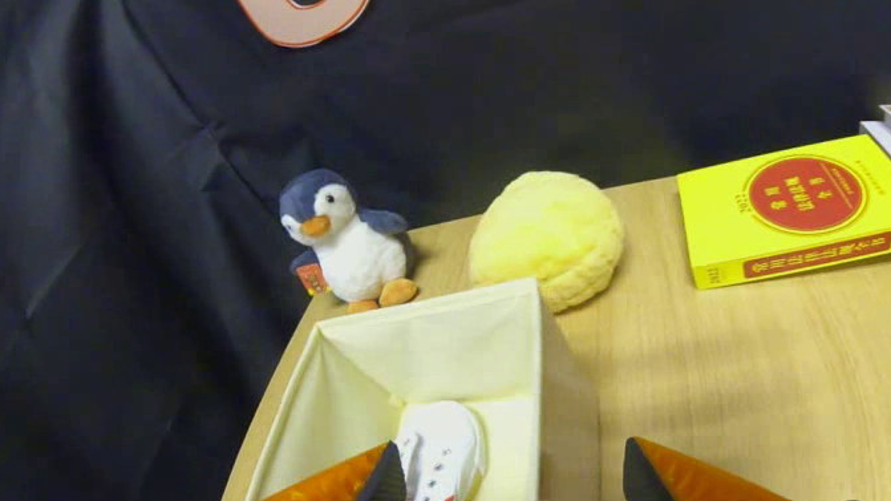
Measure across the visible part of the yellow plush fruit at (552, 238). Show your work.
True size: about 14.2 cm
Opposite edges: (483, 215), (616, 261)
Apparent size = sqrt((616 - 483)^2 + (261 - 215)^2) = 141 px
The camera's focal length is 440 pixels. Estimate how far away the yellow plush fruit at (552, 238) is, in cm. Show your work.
Distance = focal length * true size / apparent size = 440 * 14.2 / 141 = 44.3 cm
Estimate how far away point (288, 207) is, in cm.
48.0
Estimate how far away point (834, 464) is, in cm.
23.4
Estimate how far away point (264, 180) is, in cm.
80.2
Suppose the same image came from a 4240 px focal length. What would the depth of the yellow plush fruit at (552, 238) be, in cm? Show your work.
Distance = focal length * true size / apparent size = 4240 * 14.2 / 141 = 427.0 cm
